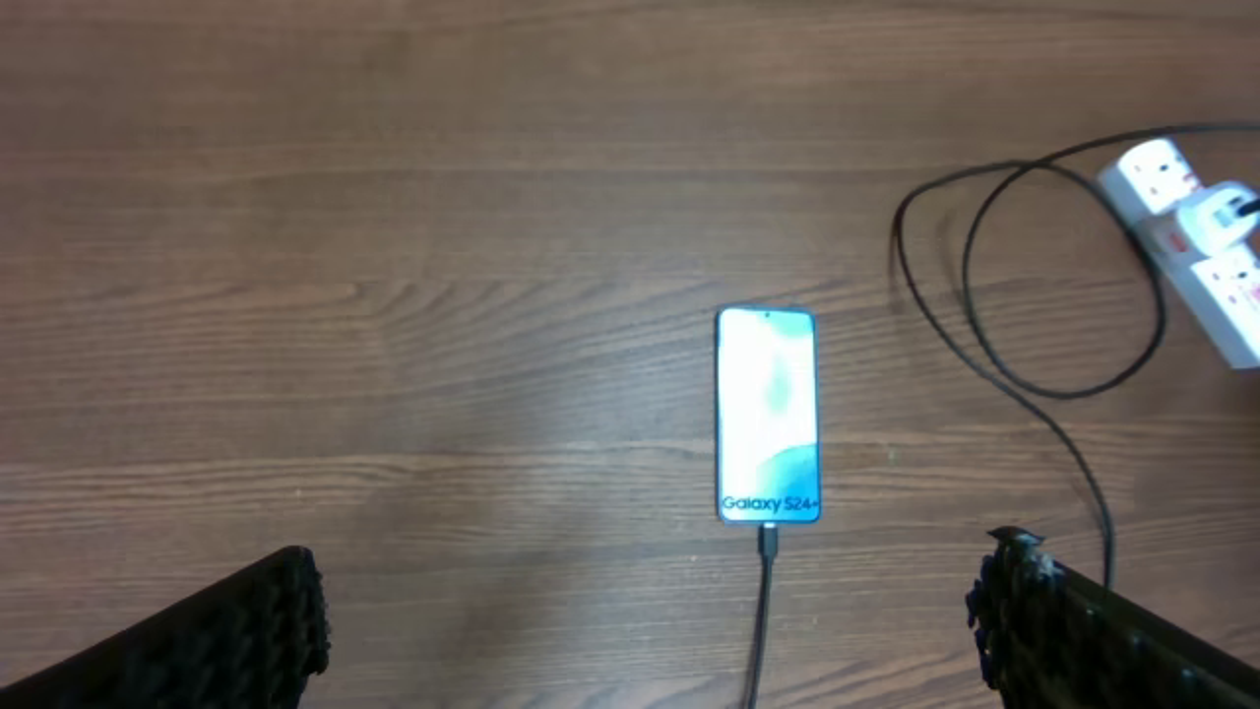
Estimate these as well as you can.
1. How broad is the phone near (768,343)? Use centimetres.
~7.6 cm.
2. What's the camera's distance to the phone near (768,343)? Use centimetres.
~47.8 cm.
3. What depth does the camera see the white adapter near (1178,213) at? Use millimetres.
~499 mm.
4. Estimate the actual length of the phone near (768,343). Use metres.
~0.157 m.
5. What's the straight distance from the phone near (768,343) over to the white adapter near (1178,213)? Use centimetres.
~34.5 cm.
